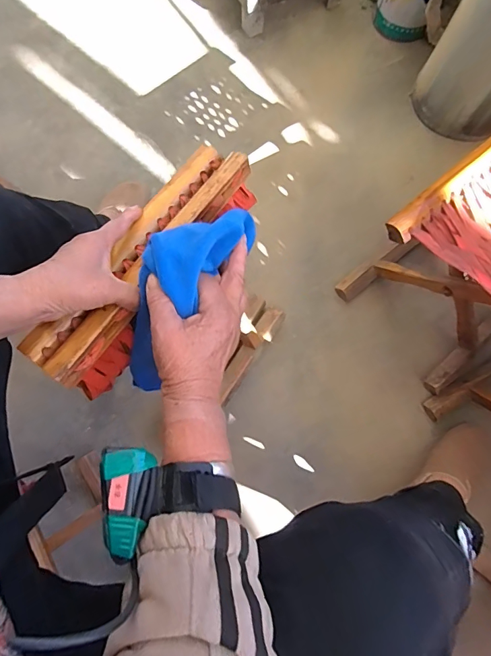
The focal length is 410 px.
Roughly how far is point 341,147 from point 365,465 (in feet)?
2.133

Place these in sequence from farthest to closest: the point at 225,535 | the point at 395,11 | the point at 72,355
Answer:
the point at 395,11 > the point at 72,355 > the point at 225,535

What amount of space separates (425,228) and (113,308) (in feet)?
1.333

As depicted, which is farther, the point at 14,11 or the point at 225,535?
the point at 14,11

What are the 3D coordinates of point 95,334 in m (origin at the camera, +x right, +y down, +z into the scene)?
(-0.145, 0.005, 0.384)

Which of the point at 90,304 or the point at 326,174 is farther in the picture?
the point at 326,174

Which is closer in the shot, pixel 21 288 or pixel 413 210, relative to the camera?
pixel 21 288

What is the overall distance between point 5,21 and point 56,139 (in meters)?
0.380

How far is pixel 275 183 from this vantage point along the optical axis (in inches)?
33.83

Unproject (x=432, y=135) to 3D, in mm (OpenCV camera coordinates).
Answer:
(412, -429, 902)

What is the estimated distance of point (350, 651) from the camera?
285mm

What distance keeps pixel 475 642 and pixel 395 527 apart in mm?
500

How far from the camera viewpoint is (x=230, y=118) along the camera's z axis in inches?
35.37

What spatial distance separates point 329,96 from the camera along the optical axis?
0.918 metres

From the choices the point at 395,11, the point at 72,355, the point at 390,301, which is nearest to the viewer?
the point at 72,355

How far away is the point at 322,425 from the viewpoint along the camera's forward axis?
753 mm

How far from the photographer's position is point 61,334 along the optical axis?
0.399 metres

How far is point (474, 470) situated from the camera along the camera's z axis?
73.0cm

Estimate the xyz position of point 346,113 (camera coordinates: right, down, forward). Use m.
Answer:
(0.227, -0.490, 0.908)

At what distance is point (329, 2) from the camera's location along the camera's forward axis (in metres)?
0.966

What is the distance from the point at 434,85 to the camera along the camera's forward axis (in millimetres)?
824

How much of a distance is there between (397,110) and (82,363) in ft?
2.956

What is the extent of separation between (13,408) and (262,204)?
2.011 feet
